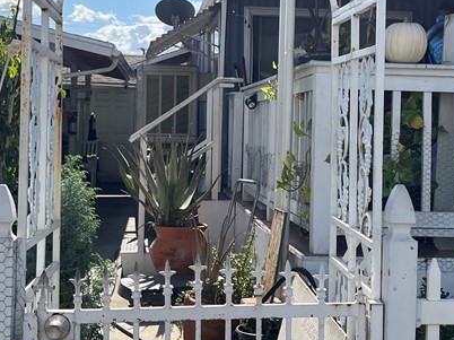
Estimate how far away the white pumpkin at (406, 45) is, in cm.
450.0
